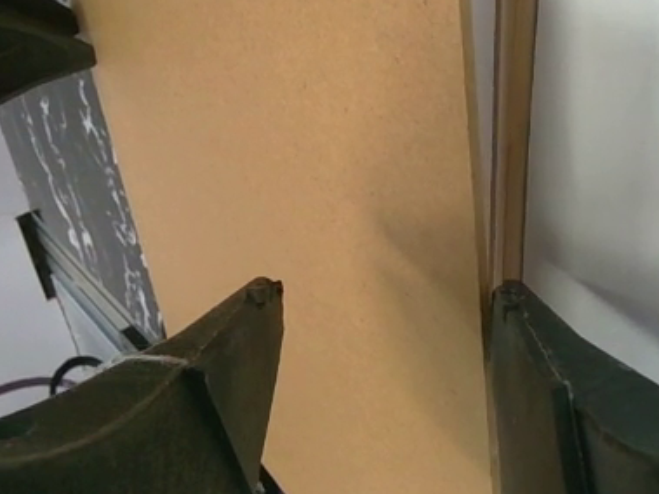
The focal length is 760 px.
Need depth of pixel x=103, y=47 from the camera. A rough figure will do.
Depth: 34 cm.
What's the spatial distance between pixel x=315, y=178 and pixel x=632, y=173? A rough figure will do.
9 cm or so.
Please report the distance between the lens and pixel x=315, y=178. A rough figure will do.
Around 21 cm.
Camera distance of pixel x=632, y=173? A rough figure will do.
Approximately 14 cm.
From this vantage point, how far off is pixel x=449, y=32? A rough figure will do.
14 cm.
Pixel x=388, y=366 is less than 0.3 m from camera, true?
Yes.
